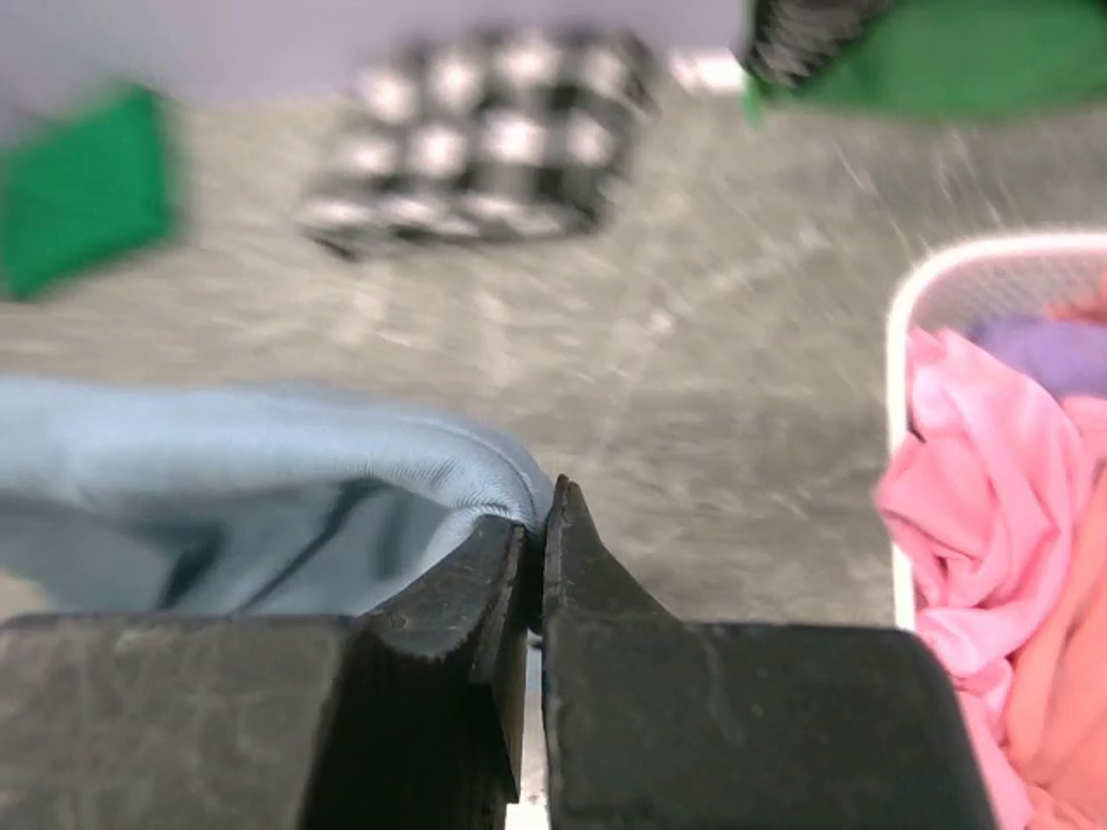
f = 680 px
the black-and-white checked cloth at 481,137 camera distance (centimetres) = 61.2
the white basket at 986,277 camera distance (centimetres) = 44.6
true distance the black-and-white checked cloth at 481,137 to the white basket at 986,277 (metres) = 0.422
